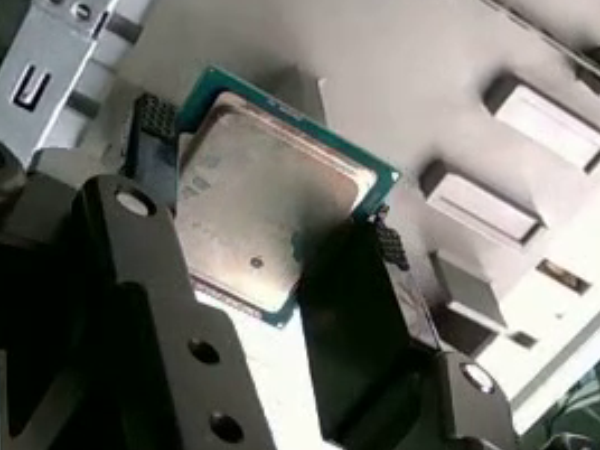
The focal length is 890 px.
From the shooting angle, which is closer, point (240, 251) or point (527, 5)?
point (240, 251)

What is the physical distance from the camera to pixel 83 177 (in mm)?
123

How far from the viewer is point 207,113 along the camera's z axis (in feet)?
0.46

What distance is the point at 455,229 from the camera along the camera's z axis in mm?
428

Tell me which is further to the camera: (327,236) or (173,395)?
(327,236)

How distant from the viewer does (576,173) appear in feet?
1.37

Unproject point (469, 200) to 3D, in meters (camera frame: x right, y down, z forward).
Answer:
(0.075, -0.011, 0.411)

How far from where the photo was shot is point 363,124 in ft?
1.31

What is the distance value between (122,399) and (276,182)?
0.230 feet

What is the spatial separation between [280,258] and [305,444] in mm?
367

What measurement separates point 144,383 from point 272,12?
1.007ft

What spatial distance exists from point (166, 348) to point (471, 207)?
340 mm

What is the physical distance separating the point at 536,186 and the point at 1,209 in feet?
1.14

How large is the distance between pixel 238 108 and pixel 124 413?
0.07 meters

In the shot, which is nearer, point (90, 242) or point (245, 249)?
point (90, 242)

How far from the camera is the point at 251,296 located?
158mm

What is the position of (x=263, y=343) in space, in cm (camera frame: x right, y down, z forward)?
(-2.0, 6.2, 46.3)

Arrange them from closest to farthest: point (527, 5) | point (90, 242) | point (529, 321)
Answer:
point (90, 242), point (527, 5), point (529, 321)

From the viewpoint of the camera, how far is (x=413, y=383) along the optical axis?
126 mm

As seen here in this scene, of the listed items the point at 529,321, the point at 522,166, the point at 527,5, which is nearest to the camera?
the point at 527,5

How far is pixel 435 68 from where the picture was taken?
1.275ft

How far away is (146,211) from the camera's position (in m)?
0.11

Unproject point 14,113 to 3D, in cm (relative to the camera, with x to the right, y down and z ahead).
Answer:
(-6.8, -2.7, 20.8)
